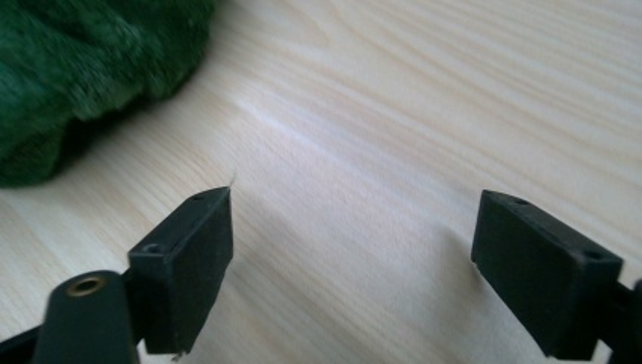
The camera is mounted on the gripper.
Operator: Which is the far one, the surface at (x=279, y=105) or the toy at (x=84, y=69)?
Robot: surface at (x=279, y=105)
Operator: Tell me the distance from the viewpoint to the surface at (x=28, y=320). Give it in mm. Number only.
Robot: 100
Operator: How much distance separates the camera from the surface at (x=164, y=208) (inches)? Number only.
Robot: 4.6
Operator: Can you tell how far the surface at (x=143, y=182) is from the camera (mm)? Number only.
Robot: 121
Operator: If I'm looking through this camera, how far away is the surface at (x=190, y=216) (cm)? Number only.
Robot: 7.4
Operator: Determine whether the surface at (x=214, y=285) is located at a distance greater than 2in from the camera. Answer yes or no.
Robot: Yes
